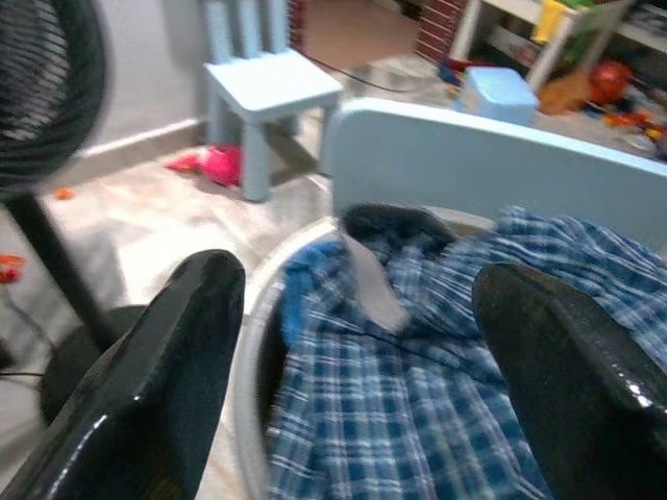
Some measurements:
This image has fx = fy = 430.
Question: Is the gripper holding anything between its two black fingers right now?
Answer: No, the fingers are open and don't appear to be gripping anything.

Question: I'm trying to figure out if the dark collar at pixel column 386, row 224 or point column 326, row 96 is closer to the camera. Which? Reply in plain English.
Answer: Between the dark collar at pixel column 386, row 224 and point column 326, row 96, the one closer to the camera is the dark collar at pixel column 386, row 224.

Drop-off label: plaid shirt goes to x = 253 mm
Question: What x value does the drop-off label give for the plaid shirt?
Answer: 253 mm

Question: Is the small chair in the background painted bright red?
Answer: No, the chair is pale blue.

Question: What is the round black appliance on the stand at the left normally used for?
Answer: Blowing air to cool people

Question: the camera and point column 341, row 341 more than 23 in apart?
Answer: No.

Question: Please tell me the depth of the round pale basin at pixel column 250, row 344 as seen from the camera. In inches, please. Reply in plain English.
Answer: The range from the camera to the round pale basin at pixel column 250, row 344 is 11.1 in.

